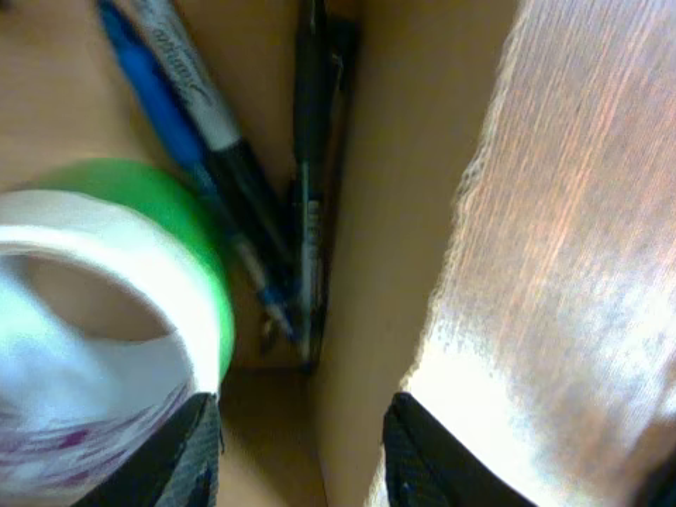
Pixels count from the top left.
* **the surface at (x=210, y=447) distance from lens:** 8.4 cm.
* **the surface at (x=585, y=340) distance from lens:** 25.6 cm.
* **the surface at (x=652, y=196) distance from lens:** 22.2 cm.
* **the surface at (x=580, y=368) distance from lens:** 26.5 cm.
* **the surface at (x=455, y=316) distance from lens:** 22.9 cm.
